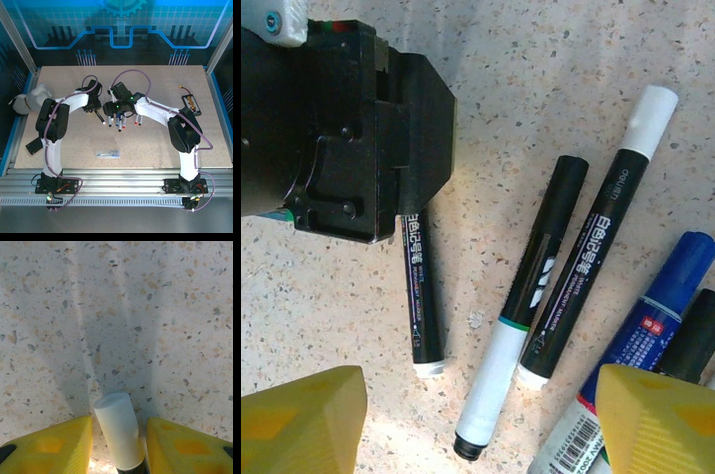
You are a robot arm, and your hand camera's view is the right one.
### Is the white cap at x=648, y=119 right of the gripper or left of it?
right

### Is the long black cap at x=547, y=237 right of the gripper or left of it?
right

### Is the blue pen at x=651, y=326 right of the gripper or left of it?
right

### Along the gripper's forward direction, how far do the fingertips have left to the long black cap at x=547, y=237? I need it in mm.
approx. 89 mm

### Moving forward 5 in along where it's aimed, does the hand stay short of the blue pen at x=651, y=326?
no

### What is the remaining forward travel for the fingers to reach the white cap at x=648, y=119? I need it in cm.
approx. 10.6 cm

